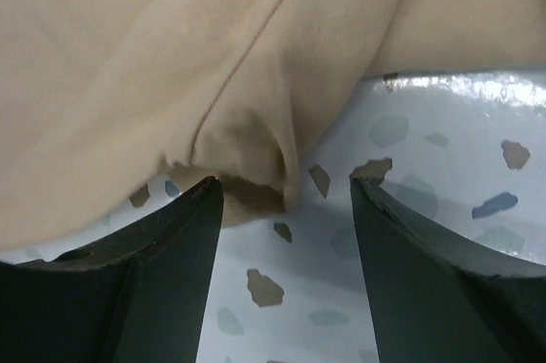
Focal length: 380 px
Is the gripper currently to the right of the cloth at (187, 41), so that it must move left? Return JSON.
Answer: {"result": true}
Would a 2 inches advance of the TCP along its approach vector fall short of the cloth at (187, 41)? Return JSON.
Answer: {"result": false}
